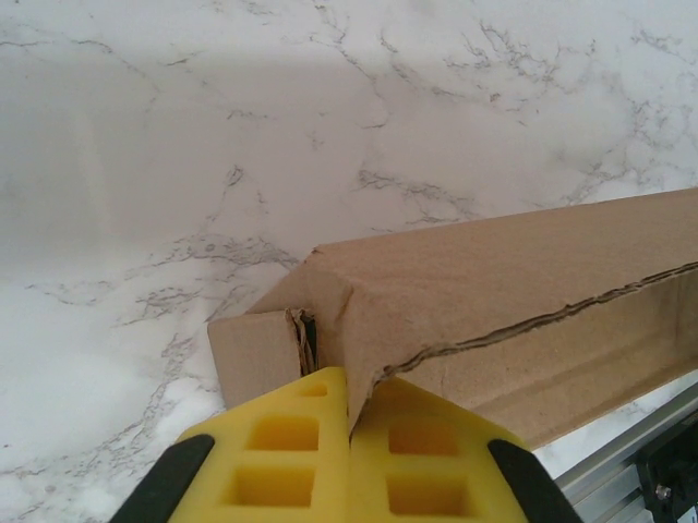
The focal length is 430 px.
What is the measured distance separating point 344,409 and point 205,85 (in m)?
0.231

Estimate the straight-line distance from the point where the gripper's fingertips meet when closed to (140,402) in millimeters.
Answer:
169

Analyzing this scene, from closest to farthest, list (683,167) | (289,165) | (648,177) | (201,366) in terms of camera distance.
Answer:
(201,366) < (289,165) < (648,177) < (683,167)

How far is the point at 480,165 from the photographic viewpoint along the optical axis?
0.333 meters

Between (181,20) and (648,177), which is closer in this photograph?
(181,20)

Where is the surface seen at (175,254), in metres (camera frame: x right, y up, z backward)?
(-0.094, 0.003, -0.232)

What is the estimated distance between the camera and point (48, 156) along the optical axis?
21.1 centimetres

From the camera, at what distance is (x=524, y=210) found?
349mm

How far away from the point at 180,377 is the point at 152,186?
0.104 meters

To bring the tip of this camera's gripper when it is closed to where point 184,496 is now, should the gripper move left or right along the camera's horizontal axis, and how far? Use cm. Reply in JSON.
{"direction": "left", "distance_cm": 2.1}

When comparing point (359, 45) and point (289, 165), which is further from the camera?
point (359, 45)

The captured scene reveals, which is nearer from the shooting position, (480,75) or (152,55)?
(152,55)

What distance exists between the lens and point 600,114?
40.4 cm

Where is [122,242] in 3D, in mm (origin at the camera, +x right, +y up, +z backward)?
(-117, 9, -222)

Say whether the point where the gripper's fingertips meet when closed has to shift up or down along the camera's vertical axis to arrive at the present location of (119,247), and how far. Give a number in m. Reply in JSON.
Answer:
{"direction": "up", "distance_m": 0.036}

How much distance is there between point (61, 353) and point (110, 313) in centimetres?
2.8

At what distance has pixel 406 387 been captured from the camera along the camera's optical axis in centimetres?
8.1

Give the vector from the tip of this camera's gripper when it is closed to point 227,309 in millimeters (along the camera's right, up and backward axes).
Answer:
(-69, 1, -146)

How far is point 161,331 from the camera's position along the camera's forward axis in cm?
22.6

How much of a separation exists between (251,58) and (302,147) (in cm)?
6.2

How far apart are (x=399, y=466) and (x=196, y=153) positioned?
224 mm

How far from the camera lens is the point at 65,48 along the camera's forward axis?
0.716 ft

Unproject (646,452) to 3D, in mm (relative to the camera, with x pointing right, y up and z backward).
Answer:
(268, -173, -379)

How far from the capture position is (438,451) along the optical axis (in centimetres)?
7.0

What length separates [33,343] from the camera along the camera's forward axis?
7.93 inches

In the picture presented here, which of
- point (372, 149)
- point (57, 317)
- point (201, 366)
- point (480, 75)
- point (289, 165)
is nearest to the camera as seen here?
point (57, 317)

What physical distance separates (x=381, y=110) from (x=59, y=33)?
19.0 cm
